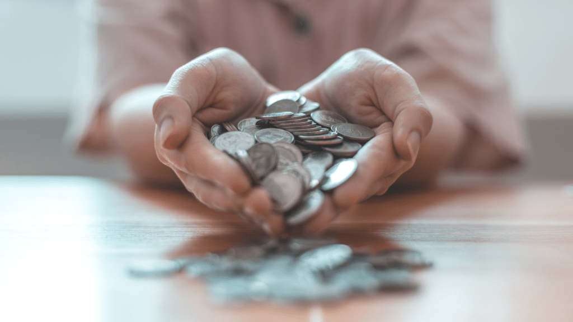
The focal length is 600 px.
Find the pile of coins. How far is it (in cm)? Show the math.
Position in the image: (294, 270)
Edges: (129, 270), (430, 263)
Apparent size = sqrt((430 - 129)^2 + (270 - 263)^2) = 301 px
True size ≈ 14.5 cm
Depth = focal length * true size / apparent size = 600 * 14.5 / 301 = 28.9 cm
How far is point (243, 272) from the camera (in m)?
0.293
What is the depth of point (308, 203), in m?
0.335
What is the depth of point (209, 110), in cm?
39.5
